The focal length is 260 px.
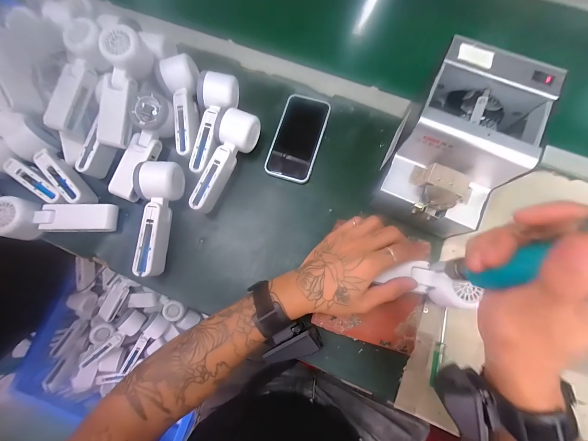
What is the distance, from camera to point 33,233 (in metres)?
0.37

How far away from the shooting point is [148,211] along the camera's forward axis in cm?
35.4

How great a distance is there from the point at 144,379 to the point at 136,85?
38.8cm

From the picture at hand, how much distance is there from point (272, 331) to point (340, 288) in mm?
97

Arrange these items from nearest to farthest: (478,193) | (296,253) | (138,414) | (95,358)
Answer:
(138,414), (478,193), (296,253), (95,358)

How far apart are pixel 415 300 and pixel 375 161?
216 mm

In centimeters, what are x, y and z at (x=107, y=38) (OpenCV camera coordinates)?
(-25.1, -24.5, 34.7)

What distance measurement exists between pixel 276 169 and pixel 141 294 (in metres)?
0.56

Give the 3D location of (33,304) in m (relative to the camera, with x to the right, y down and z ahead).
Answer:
(-0.618, 0.200, 0.612)

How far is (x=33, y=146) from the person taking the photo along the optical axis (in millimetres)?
395

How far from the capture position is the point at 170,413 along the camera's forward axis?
0.921ft

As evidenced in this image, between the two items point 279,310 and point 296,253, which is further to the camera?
point 296,253

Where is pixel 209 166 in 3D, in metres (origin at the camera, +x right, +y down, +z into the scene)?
(-0.122, -0.077, 0.373)

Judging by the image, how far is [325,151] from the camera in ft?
1.35

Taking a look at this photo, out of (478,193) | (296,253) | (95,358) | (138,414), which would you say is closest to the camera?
(138,414)

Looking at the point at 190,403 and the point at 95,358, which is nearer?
the point at 190,403

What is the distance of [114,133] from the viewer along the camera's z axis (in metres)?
0.39

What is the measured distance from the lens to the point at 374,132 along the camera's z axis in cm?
42.0

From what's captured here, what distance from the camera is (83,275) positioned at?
0.65m

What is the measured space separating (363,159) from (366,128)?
5.2 centimetres

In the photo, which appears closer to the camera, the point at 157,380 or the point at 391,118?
the point at 157,380

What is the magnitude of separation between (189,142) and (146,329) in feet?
1.75

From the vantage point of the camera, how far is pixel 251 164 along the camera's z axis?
406 millimetres
